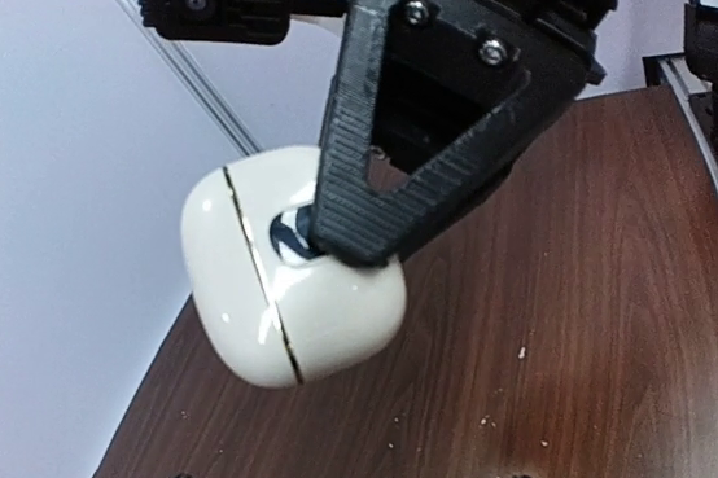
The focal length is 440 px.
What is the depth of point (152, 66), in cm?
66.6
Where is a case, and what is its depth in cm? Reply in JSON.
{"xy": [292, 272], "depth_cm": 8.3}
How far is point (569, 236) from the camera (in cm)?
35.9
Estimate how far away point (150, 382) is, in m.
0.567
